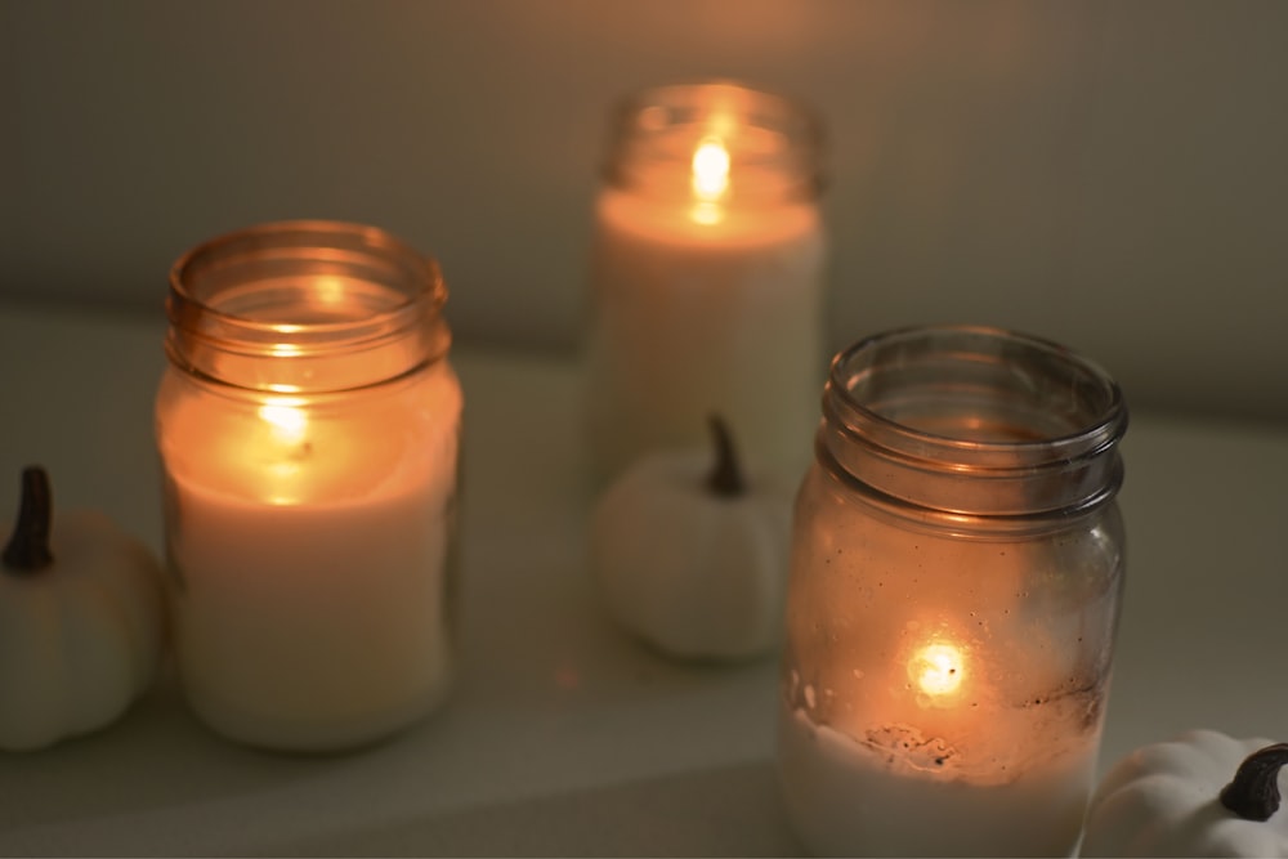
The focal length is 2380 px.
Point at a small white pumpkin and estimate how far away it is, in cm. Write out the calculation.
Position in the image: (693, 554)
Edges: (657, 453), (734, 657)
Size in the image = sqrt((734 - 657)^2 + (657 - 453)^2) = 218 px
Actual size ≈ 6.1 cm
Distance = focal length * actual size / size in the image = 2380 * 6.1 / 218 = 66.6 cm
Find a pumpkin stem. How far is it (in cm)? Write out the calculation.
Position in the image: (725, 462)
Edges: (718, 415), (729, 497)
Size in the image = sqrt((729 - 718)^2 + (497 - 415)^2) = 83 px
Actual size ≈ 2.4 cm
Distance = focal length * actual size / size in the image = 2380 * 2.4 / 83 = 68.8 cm
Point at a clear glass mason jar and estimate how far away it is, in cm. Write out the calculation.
Position in the image: (311, 484)
Edges: (303, 222), (318, 747)
Size in the image = sqrt((318 - 303)^2 + (747 - 222)^2) = 525 px
Actual size ≈ 13.5 cm
Distance = focal length * actual size / size in the image = 2380 * 13.5 / 525 = 61.2 cm
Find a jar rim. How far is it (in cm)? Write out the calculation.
Position in the image: (973, 423)
Edges: (823, 405), (1119, 438)
Size in the image = sqrt((1119 - 823)^2 + (438 - 405)^2) = 298 px
Actual size ≈ 7.3 cm
Distance = focal length * actual size / size in the image = 2380 * 7.3 / 298 = 58.3 cm
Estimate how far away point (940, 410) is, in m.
0.613
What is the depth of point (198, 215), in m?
0.813
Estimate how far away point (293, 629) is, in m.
0.610
